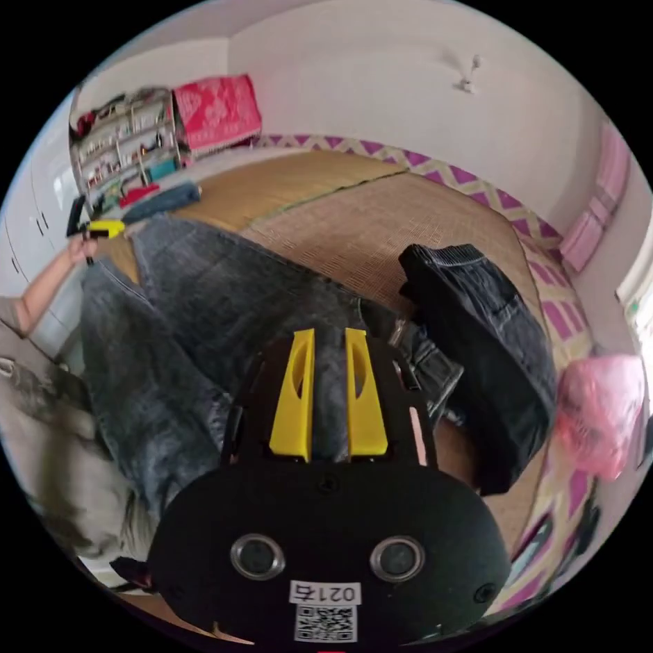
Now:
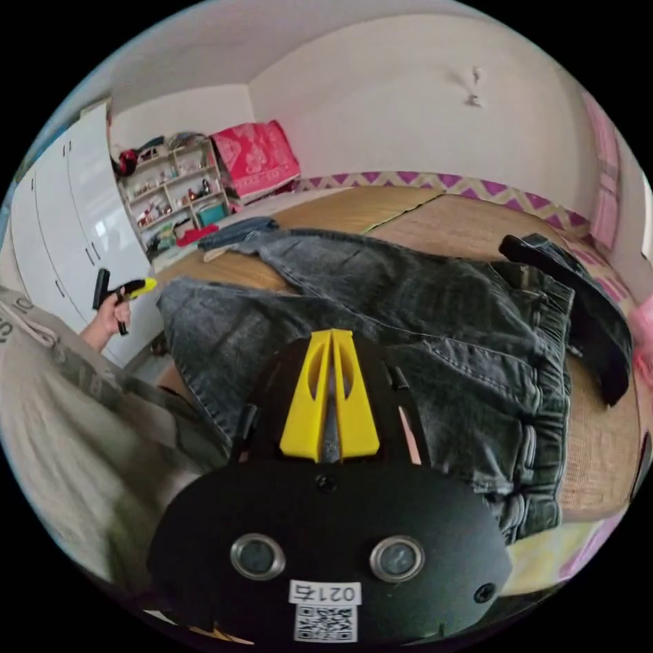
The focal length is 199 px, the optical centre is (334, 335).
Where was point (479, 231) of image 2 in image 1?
[415, 223]
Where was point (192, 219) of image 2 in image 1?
[141, 174]
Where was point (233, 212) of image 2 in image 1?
[183, 166]
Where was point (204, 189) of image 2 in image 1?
[157, 143]
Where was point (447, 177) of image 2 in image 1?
[414, 155]
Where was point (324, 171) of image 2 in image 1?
[286, 130]
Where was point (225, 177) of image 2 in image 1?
[180, 131]
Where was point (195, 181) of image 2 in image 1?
[149, 136]
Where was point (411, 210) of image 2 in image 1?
[350, 186]
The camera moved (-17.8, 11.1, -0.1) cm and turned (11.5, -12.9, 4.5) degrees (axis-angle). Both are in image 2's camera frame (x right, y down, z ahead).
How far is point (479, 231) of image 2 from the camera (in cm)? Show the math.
In image 1: (415, 223)
Lens distortion: too large to triangulate
Depth by eye ~ 59.9 cm
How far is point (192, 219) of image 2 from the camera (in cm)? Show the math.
In image 1: (141, 174)
Lens distortion: too large to triangulate
Depth by eye ~ 178.8 cm
